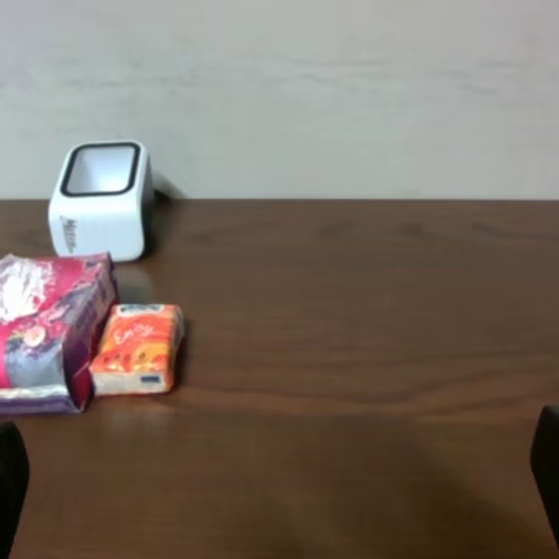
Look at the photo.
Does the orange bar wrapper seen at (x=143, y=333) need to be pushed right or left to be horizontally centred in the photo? right
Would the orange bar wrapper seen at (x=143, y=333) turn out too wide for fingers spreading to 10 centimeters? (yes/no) no
